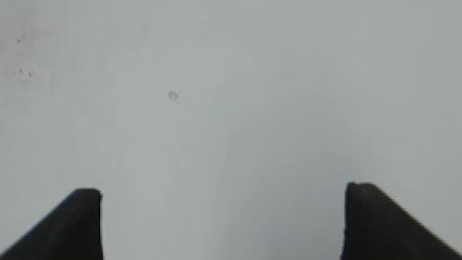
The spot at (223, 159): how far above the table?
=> Its height is 0.0 cm.
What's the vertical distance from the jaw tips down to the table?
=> The drop is 21.8 cm.
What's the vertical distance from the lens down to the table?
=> It's 33.1 cm up.
